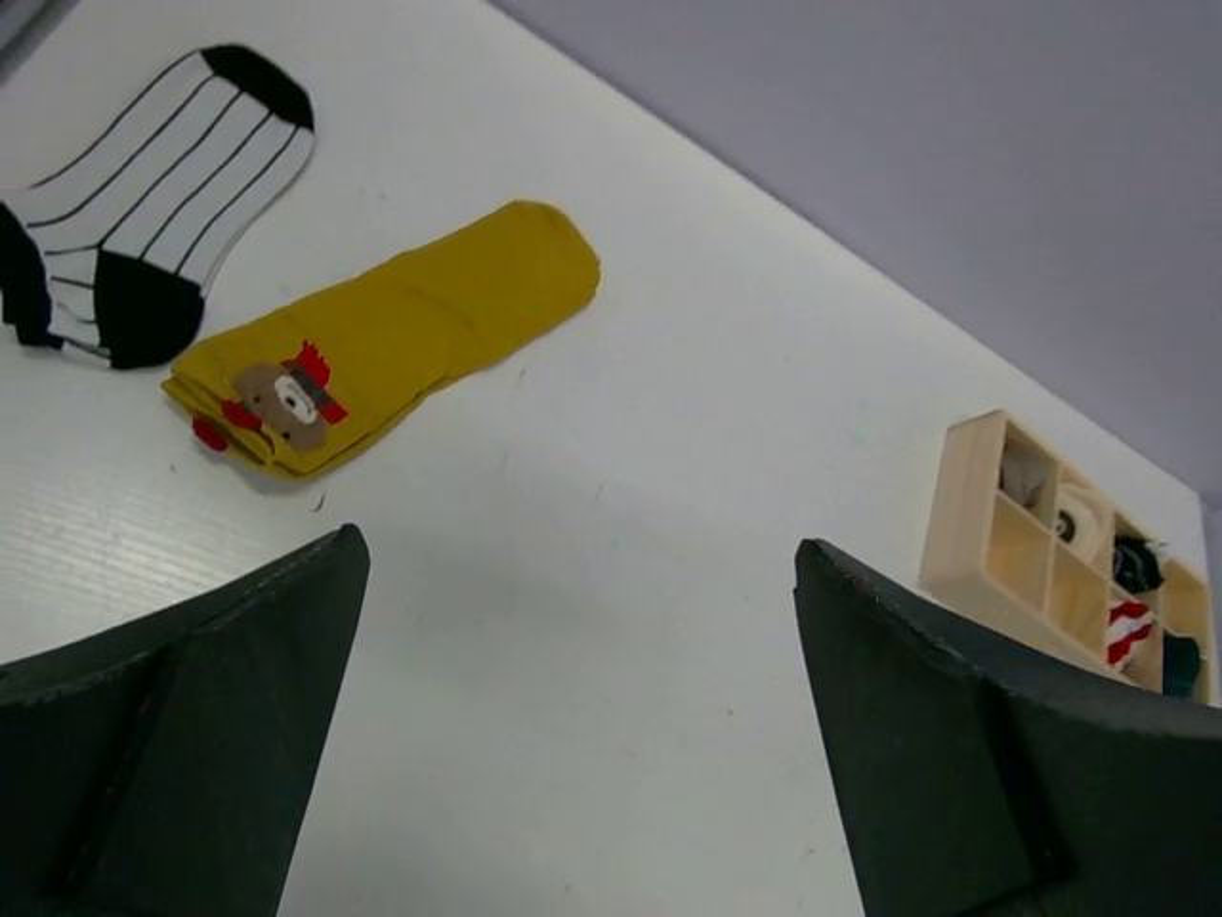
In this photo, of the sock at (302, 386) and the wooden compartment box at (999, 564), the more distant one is the wooden compartment box.
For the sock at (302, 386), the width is 8 cm.
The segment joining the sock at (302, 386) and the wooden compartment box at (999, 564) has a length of 54 cm.
